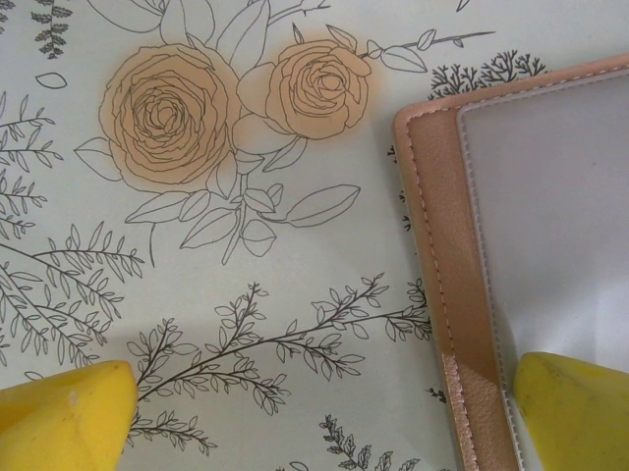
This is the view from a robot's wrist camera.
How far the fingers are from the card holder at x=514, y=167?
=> 0.070 m
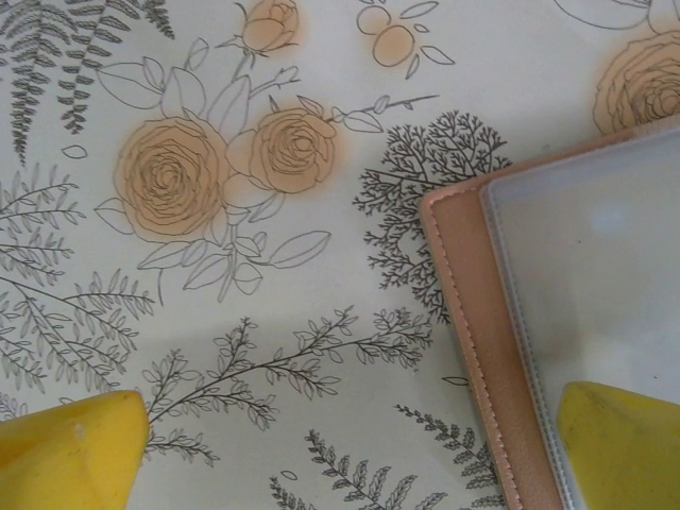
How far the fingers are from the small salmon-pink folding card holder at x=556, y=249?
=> 0.070 m
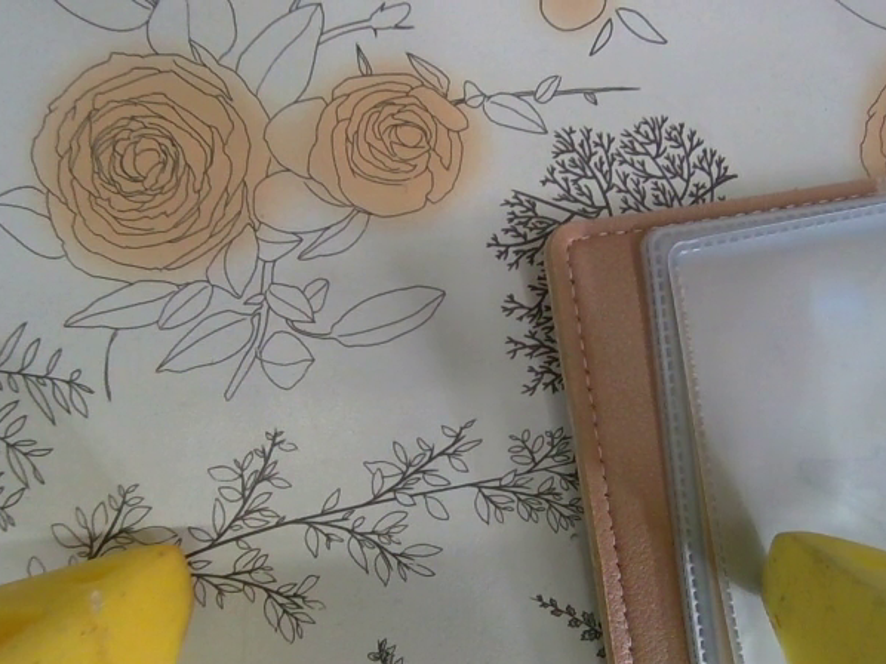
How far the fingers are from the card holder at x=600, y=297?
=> 0.048 m
